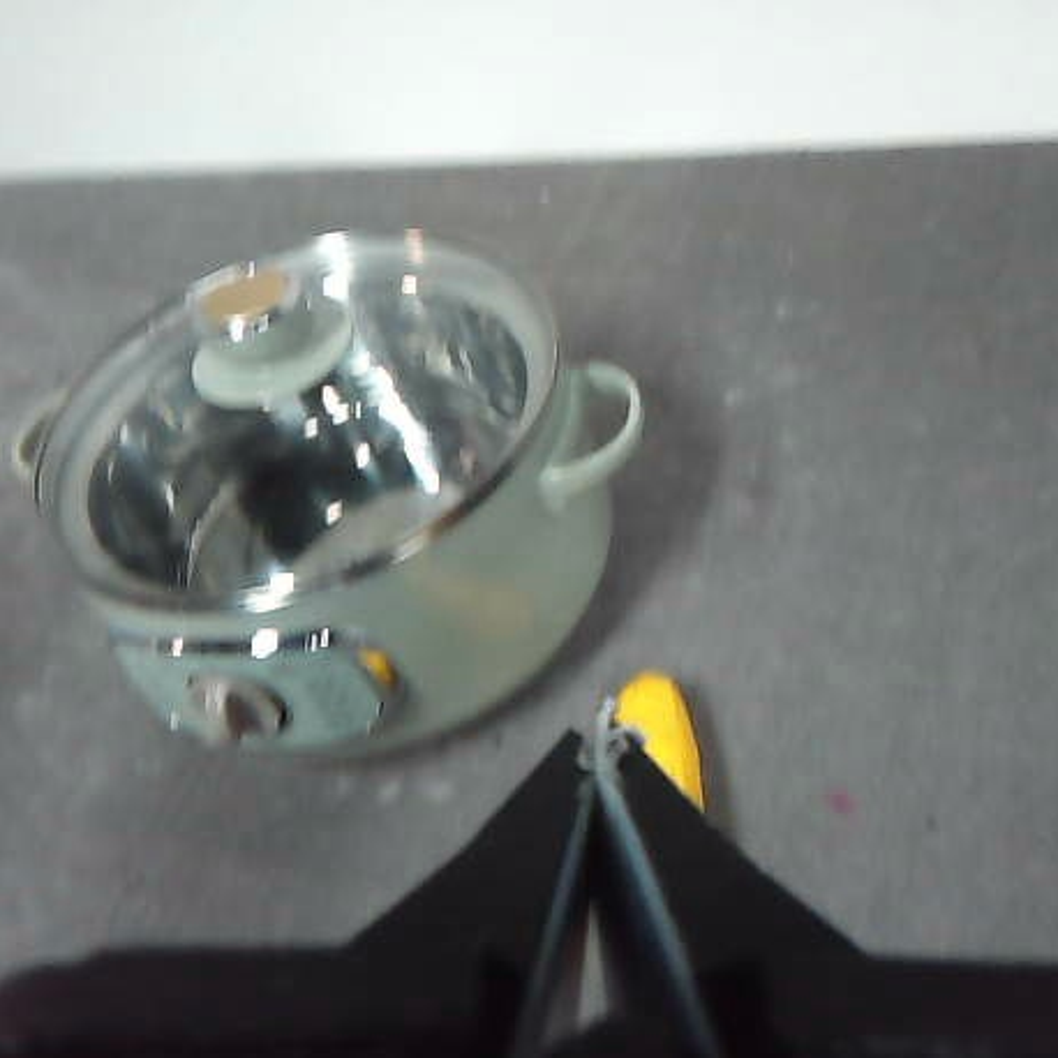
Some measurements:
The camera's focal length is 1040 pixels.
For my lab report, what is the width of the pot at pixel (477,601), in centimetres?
Roughly 22.7 cm.
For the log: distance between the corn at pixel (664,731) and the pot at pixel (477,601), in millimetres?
It comes to 95 mm.
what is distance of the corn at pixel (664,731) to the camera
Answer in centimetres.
I'd estimate 43.5 cm.
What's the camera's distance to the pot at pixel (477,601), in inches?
Estimated at 16.7 in.
